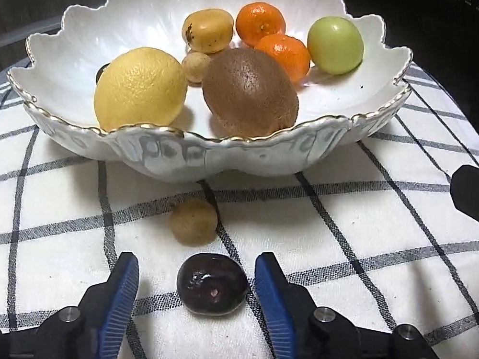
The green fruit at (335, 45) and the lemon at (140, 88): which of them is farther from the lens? the green fruit
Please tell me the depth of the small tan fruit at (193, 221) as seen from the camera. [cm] approximately 13.8 cm
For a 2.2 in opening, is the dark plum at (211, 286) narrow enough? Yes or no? yes
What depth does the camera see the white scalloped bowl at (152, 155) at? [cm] approximately 11.2 cm
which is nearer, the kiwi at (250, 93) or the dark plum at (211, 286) the dark plum
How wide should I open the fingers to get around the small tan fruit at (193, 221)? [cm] approximately 2.3 cm
